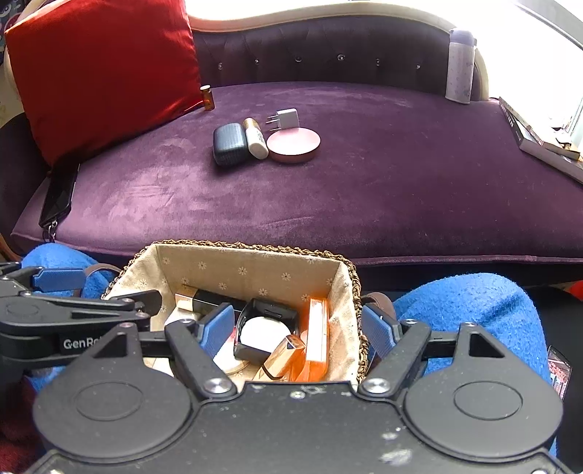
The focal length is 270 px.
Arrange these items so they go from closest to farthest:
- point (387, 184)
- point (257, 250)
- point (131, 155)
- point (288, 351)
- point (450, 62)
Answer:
point (288, 351) → point (257, 250) → point (387, 184) → point (131, 155) → point (450, 62)

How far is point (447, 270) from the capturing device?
27.1cm

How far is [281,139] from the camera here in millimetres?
359

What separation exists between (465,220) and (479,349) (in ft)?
0.84

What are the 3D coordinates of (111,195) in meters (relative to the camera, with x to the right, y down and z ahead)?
(-0.284, -0.074, 0.336)

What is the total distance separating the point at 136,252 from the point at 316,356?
0.790 feet

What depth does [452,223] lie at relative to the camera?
278mm

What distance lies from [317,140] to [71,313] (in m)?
0.34

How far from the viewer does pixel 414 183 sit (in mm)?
316

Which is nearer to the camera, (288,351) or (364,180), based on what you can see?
(288,351)

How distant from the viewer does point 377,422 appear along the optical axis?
0.04 meters

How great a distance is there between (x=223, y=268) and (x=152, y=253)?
0.273ft

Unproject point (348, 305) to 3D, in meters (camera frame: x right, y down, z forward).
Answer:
(0.042, 0.052, 0.227)

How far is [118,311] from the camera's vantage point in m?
0.11

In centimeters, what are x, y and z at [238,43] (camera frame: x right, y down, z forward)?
(-14.5, -48.2, 50.9)

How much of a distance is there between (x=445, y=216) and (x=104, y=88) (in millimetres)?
597

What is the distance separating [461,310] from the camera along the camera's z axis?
13.6cm

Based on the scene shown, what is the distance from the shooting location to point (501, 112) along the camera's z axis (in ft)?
1.57

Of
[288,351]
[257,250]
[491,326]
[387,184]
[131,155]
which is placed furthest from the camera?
[131,155]

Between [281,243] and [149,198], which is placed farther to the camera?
[149,198]

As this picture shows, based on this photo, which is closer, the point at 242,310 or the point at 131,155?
the point at 242,310

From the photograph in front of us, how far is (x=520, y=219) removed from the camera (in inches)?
10.91

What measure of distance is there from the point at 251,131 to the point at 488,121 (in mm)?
492
